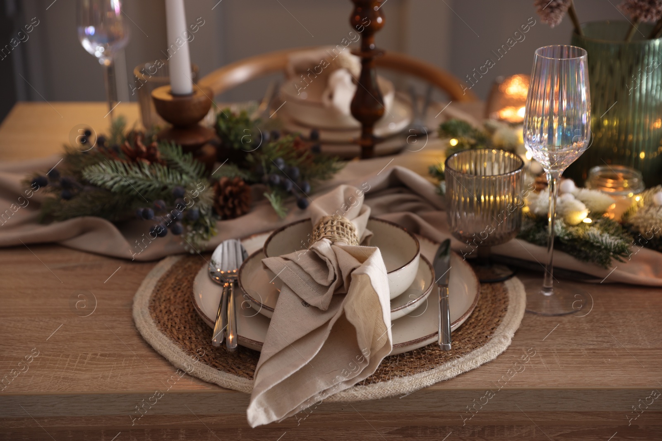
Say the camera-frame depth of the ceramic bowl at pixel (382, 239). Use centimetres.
97.0
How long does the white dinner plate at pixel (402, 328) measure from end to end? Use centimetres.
26.7
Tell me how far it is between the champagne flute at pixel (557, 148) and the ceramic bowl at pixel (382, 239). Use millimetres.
201
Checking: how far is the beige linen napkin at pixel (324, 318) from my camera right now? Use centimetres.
82.8
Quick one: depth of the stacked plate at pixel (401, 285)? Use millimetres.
869
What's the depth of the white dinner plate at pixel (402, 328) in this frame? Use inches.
34.0
